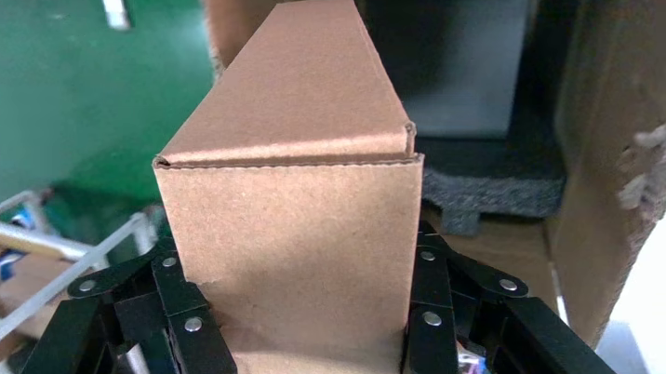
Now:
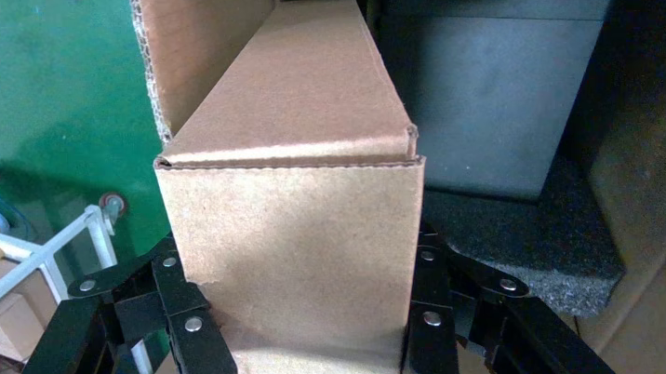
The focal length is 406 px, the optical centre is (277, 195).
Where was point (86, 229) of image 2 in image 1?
[131, 234]
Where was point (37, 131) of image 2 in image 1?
[91, 150]
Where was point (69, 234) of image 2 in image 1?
[118, 238]
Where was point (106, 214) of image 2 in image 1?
[150, 221]
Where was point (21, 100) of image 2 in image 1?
[79, 122]
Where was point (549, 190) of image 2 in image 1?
[515, 131]
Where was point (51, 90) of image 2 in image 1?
[104, 112]
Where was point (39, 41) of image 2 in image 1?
[96, 70]
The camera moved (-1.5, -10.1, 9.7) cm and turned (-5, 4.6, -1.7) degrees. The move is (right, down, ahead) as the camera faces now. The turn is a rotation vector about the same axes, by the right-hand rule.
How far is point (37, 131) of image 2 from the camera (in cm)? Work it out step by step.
In image 1: (91, 150)
Lens distortion: small
Without the rotation = (91, 150) rotated by (5, -4.6, 1.7) degrees = (49, 105)
Disparity in y = 105 - 131 = -26 px
Pixels from centre = 105 - 195 = -90 px
Depth = (focal length * move down - pixels from centre * move ahead) / disparity = (406 * (-10.1) - (-90) * 9.7) / (-26) = (-4100.6 - (-873)) / (-26) = -3227.6 / (-26) = 124.1 cm
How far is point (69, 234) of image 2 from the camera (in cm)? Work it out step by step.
In image 1: (118, 238)
Lens distortion: small
Without the rotation = (118, 238) rotated by (5, -4.6, 1.7) degrees = (79, 198)
Disparity in y = 198 - 234 = -36 px
Pixels from centre = 198 - 195 = 3 px
Depth = (focal length * move down - pixels from centre * move ahead) / disparity = (406 * (-10.1) - 3 * 9.7) / (-36) = (-4100.6 - 29.1) / (-36) = -4129.7 / (-36) = 114.7 cm
